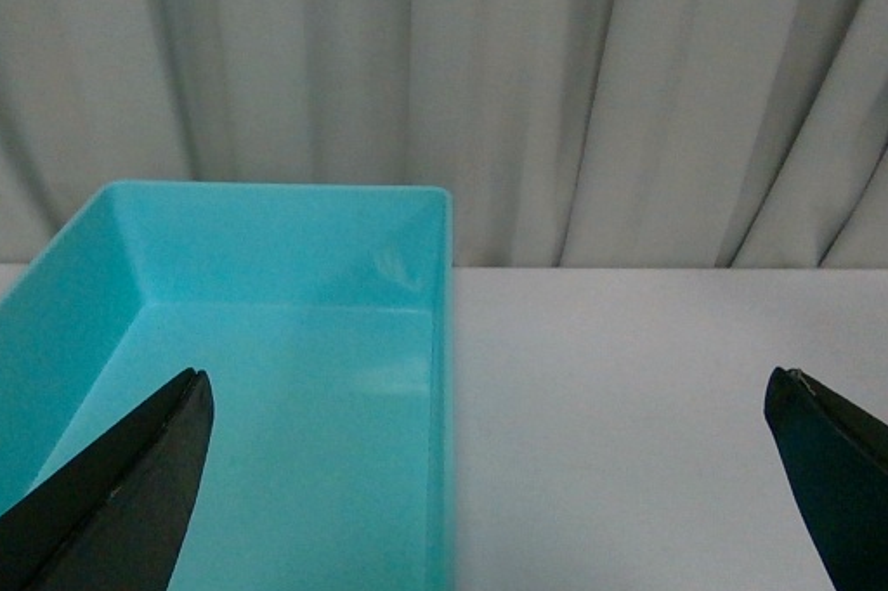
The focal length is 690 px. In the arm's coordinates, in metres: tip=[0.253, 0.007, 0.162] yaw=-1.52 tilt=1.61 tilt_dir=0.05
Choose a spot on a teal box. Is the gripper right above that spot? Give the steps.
Teal box: pixel (125, 305)
Spot straight below the gripper: below the picture
Gap right in the picture ≈ -0.212 m
Gap up in the picture ≈ 0.332 m
Picture right, in the arm's axes = (cos(yaw), sin(yaw)) = (cos(-1.52), sin(-1.52)) = (0.051, -0.999)
Picture up, in the arm's axes = (-sin(yaw), cos(yaw)) = (0.999, 0.051)
Move = gap right × picture right + gap up × picture up = -0.212 × (0.051, -0.999) + 0.332 × (0.999, 0.051) = (0.321, 0.229) m
Goal = tip + move = (0.253, 0.007) + (0.321, 0.229) = (0.574, 0.236) m
Length of the move = √(0.321² + 0.229²) = 0.394 m
Lined up (within 0.02 m)? 0.394 ≥ 0.02, so no
